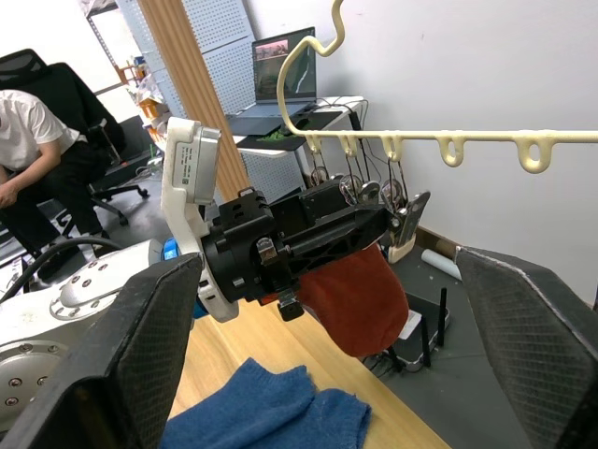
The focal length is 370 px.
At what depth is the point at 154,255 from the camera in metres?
0.217

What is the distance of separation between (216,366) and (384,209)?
31.6 cm

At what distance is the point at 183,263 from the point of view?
9.3 centimetres

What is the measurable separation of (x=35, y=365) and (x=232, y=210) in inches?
5.10

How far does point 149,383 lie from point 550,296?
0.079m

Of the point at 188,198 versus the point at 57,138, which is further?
the point at 57,138

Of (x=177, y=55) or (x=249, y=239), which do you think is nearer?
(x=249, y=239)

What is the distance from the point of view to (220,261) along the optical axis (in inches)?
7.99

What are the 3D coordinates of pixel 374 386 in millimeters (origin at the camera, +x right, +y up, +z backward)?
(72, -159, -351)

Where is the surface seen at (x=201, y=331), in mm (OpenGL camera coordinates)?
(-129, -143, -477)

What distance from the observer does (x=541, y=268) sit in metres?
0.078

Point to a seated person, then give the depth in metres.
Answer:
(36, 159), 1.880 metres

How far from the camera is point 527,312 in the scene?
0.243 ft

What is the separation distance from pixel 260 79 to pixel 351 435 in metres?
1.332

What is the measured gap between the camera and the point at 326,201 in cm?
23.6

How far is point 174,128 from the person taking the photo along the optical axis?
0.183m

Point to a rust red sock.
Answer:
[356,295]

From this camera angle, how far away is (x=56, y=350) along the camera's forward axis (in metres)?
0.192

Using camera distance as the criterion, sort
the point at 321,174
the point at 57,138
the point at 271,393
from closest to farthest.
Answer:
the point at 321,174 < the point at 271,393 < the point at 57,138
